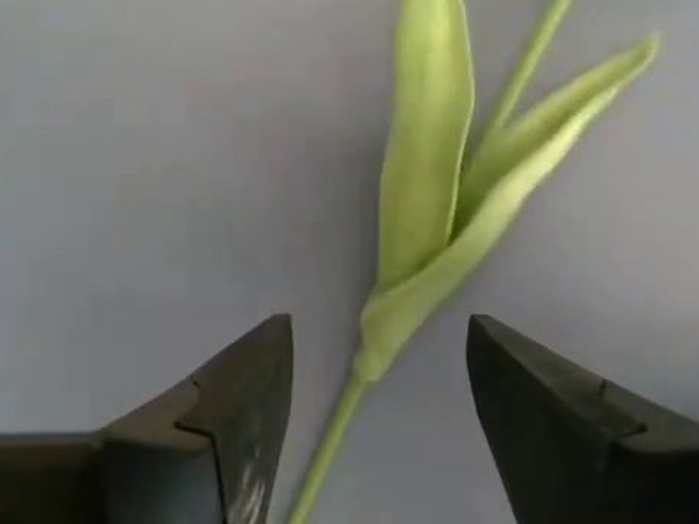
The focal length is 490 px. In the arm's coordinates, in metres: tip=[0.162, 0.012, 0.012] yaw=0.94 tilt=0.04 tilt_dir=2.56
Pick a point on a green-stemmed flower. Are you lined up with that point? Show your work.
Green-stemmed flower: pixel (429, 237)
Where the gripper would land: (377, 303)
Error right in the image: about 0.012 m
Error up in the image: about 0.017 m
Image right, in the arm's axes = (cos(yaw), sin(yaw)) = (cos(0.94), sin(0.94)) = (0.590, 0.808)
Image up, in the arm's axes = (-sin(yaw), cos(yaw)) = (-0.808, 0.590)
Move = error right * image right + error up * image up = 0.012 * (0.590, 0.808) + 0.017 * (-0.808, 0.590) = (-0.007, 0.020) m
Goal = tip + move = (0.162, 0.012) + (-0.007, 0.020) = (0.155, 0.032) m
Distance to move = sqrt((-0.007)^2 + 0.020^2) = 0.021 m
Lined up (within 0.02 m)? 0.021 >= 0.02, so no
